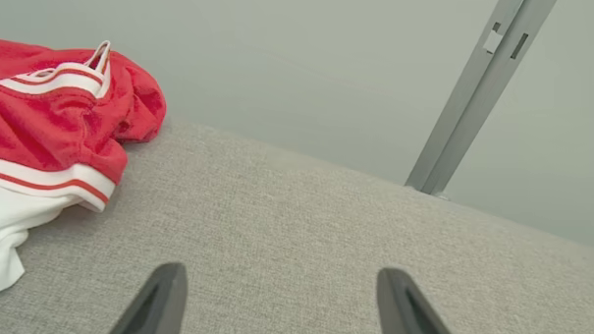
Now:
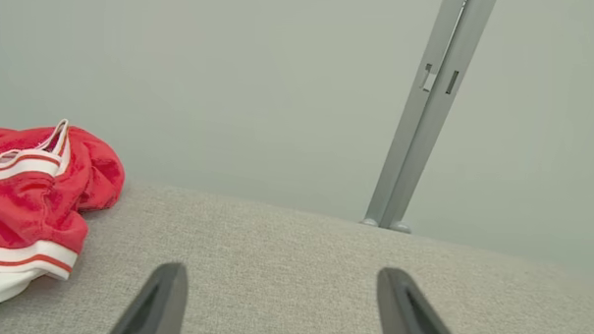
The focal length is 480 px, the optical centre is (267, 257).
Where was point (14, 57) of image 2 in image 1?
out of view
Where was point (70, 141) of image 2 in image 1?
[111, 65]
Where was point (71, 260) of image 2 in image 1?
[108, 190]
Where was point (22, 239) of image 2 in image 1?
[57, 161]
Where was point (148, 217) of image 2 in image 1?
[189, 156]
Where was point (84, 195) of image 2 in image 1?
[124, 124]
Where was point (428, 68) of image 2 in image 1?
[496, 27]
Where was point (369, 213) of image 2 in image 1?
[413, 175]
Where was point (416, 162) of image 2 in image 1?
[468, 131]
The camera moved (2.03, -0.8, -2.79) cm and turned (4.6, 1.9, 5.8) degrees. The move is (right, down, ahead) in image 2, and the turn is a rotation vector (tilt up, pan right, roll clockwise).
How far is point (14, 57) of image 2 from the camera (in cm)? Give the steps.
Same point in image 1: out of view, so can't triangulate
Estimated depth ≈ 65.0 cm
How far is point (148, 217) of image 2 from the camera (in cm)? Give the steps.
Same point in image 1: (189, 156)
Lens distortion: small
With the camera's turn undone = (189, 156) rotated by (-4.6, -1.9, -5.8) degrees = (166, 204)
Parallax in x = 166 − 148 = 18 px
Pixels from centre = 166 − 267 = -101 px
Depth = (focal length × move right − pixels from centre × move ahead) ÷ parallax = (480 × 2.03 − (-101) × (-2.79)) ÷ 18 = (974.4 − 281.79) ÷ 18 = 692.61 ÷ 18 = 38.5 cm
